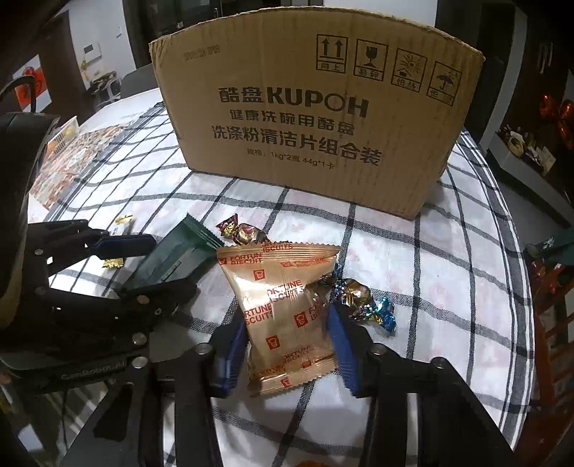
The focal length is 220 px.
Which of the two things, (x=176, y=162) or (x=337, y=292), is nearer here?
(x=337, y=292)

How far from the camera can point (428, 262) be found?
151mm

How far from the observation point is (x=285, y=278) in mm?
108

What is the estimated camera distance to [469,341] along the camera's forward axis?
0.375ft

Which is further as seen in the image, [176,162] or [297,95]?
[176,162]

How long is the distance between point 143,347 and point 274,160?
0.517 ft

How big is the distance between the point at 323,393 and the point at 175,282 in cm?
11.3

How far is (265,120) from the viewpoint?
0.14m

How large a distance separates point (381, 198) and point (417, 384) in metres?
0.14

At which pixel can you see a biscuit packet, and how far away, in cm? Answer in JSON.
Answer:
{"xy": [283, 305], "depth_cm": 10.2}

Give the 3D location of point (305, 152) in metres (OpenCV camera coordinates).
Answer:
(0.011, -0.070, 0.153)

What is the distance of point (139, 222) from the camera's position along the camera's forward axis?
7.19 inches

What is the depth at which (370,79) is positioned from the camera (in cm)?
9.0

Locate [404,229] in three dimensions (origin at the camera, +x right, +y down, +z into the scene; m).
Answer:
(0.096, -0.015, 0.169)

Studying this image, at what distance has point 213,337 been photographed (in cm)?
8.6

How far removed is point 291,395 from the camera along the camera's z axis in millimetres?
109

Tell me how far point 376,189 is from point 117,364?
0.19m

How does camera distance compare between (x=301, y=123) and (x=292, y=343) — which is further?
(x=301, y=123)
